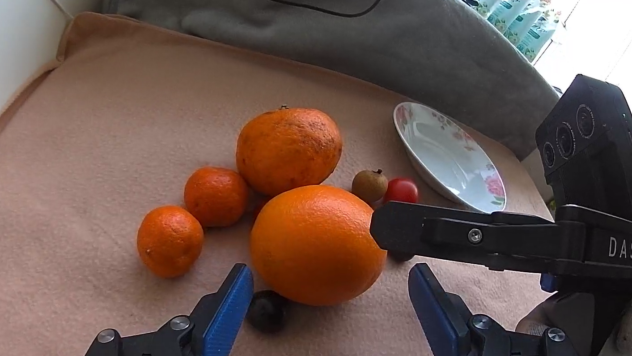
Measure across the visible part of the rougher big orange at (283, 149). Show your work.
Actual size ~ 6.8 cm
Endpoints: (236, 162), (340, 134)
Apparent size = sqrt((340 - 236)**2 + (162 - 134)**2) = 108 px
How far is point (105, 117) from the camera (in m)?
0.16
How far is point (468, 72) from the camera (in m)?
0.35
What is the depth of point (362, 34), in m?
0.29
